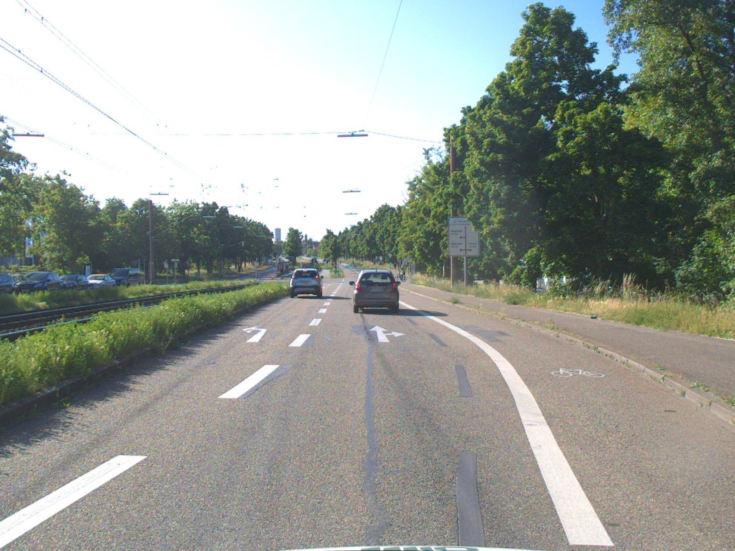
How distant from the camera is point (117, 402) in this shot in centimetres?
888

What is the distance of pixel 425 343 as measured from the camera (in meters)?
15.4

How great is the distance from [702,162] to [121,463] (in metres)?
31.8

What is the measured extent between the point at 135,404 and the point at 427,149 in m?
66.8

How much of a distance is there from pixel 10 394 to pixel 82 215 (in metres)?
65.6

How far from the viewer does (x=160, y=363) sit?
1248 cm

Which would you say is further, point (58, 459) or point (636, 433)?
point (636, 433)

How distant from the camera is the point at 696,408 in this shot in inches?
335

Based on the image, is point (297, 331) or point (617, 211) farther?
point (617, 211)

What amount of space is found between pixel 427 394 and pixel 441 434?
2174 millimetres

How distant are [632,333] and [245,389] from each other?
9839 millimetres

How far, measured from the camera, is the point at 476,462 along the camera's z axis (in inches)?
242

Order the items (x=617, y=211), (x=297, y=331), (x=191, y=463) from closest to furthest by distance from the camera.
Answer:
(x=191, y=463), (x=297, y=331), (x=617, y=211)

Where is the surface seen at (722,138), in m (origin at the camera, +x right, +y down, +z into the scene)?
(17.49, -6.44, 36.20)

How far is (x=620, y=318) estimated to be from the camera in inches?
818

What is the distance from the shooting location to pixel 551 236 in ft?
107

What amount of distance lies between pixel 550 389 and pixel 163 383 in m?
5.24

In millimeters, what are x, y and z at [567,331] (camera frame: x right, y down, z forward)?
(4605, 1240, 17020)

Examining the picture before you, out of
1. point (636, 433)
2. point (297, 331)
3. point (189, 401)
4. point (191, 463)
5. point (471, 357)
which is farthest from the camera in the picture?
point (297, 331)

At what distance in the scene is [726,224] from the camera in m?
17.8

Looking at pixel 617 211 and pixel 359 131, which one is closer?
pixel 617 211

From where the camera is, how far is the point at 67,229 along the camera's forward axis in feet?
226

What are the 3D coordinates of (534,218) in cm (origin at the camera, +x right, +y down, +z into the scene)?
(684, -223, 3016)
